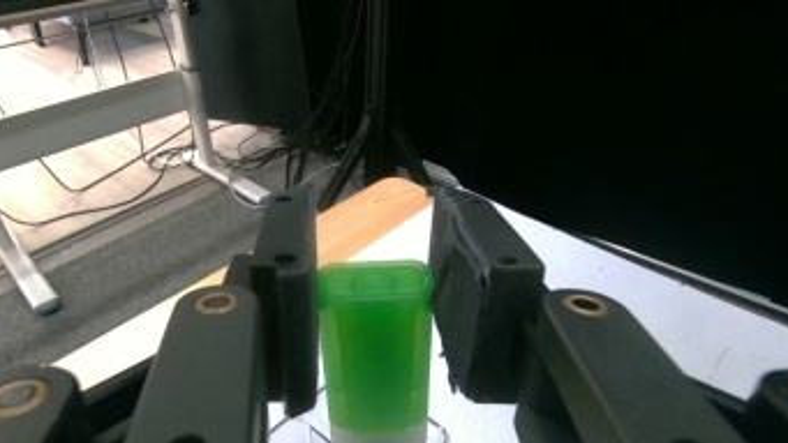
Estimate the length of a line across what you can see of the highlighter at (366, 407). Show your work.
Real size ≈ 2.3 cm
Endpoints: (329, 407), (426, 407)
Apparent size = 426 - 329 = 97 px
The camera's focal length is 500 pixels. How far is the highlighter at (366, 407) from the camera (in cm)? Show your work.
Depth = focal length * real size / apparent size = 500 * 2.3 / 97 = 11.9 cm
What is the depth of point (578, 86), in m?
1.042
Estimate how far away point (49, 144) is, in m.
1.466
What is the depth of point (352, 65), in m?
1.591
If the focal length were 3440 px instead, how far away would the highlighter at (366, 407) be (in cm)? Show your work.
Depth = focal length * real size / apparent size = 3440 * 2.3 / 97 = 81.6 cm
